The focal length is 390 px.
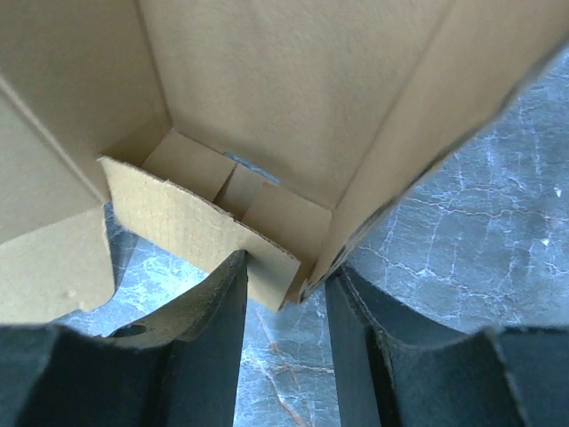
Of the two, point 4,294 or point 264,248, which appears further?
point 4,294

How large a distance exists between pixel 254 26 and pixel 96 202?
0.370 ft

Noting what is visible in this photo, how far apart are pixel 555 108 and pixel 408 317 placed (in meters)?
0.156

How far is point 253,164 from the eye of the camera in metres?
0.186

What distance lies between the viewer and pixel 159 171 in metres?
0.189

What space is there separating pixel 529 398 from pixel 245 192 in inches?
6.41

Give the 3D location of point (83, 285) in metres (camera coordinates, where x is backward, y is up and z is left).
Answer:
(-0.189, -0.035, 0.099)

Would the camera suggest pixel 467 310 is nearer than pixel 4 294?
Yes

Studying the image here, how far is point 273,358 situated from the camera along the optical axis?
0.174 metres

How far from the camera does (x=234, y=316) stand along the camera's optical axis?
0.109m

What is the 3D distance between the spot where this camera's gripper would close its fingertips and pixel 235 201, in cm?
4.9

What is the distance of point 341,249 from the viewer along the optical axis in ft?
0.424

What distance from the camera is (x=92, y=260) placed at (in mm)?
190

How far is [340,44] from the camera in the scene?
0.367 feet

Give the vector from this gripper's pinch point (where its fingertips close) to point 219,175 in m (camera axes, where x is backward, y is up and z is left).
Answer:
(-0.038, 0.036, 0.032)

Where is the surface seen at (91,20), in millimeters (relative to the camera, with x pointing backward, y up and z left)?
(-124, 63, 63)

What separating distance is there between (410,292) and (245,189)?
9.0 centimetres

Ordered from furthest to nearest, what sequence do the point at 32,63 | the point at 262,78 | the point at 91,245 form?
1. the point at 91,245
2. the point at 262,78
3. the point at 32,63

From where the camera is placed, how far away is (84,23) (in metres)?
0.124

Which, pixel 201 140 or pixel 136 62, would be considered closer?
pixel 136 62

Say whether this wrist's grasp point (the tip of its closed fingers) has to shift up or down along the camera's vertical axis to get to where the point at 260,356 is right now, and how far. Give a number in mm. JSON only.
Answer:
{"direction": "down", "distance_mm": 48}

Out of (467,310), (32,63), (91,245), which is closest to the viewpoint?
(32,63)

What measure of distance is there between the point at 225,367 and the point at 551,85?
0.632ft

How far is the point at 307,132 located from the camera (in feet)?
0.496

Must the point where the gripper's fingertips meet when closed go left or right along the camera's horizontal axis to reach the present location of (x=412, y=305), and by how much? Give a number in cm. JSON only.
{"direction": "right", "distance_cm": 5.7}

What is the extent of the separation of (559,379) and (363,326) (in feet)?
0.153

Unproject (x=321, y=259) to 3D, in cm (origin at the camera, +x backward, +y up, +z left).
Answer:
(-16.4, -2.0, -1.6)
